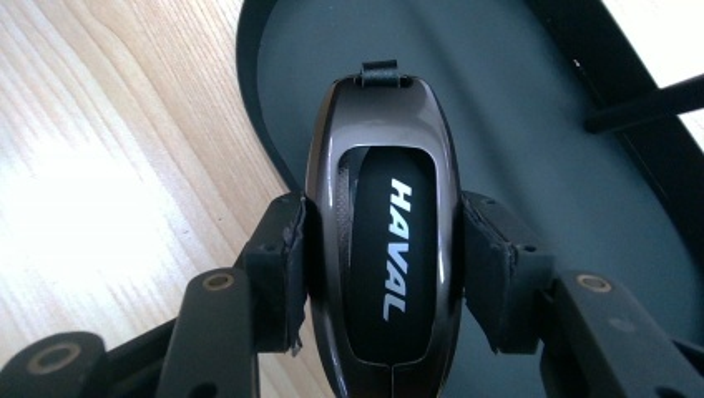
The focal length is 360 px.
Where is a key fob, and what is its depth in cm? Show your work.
Position in the image: (382, 224)
Edges: (313, 232), (458, 229)
Size in pixels = sqrt((458 - 313)^2 + (232 - 229)^2) = 145 px
Real size ≈ 3.3 cm
Depth = focal length * real size / size in pixels = 360 * 3.3 / 145 = 8.2 cm
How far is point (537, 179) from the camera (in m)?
0.181
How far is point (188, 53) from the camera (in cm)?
18.3
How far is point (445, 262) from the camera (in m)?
0.082
